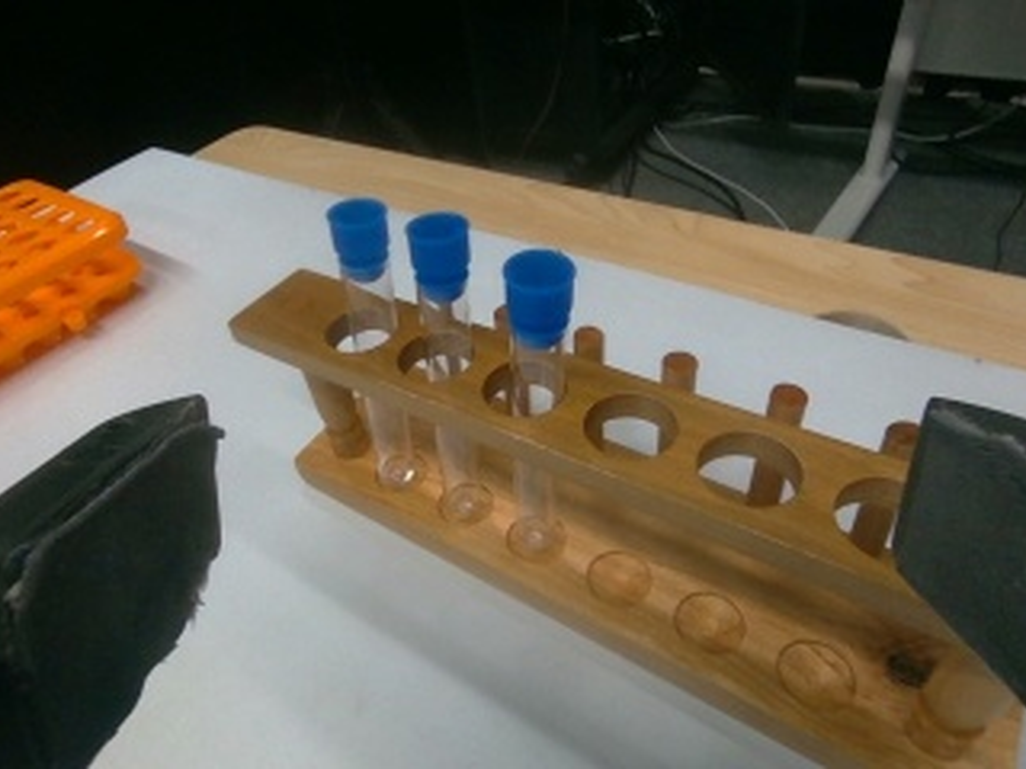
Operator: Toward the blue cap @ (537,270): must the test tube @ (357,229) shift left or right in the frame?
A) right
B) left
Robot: A) right
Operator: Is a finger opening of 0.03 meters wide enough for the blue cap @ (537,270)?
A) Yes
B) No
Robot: A) Yes
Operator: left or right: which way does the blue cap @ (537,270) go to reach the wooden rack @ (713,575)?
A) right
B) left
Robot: A) right
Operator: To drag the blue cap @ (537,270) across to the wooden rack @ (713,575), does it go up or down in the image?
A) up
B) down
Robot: B) down
